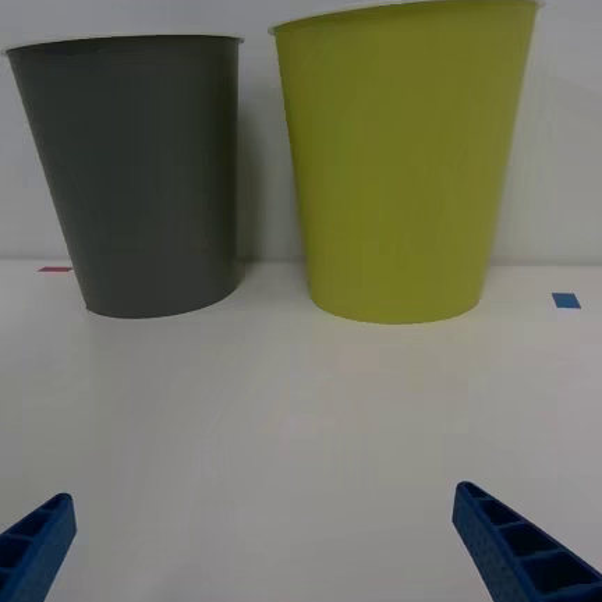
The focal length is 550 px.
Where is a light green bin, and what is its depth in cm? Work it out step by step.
Location: (400, 163)
Endpoints: (402, 2), (440, 319)
Apparent span = √((440 - 402)² + (319 - 2)²) = 319 px
True span ≈ 23.3 cm
Distance = focal length · true span / apparent span = 550 · 23.3 / 319 = 40.2 cm
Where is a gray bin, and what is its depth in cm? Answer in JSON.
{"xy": [142, 177], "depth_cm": 44.6}
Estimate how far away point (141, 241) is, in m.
0.471
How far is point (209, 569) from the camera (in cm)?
23.2
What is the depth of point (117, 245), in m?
0.474
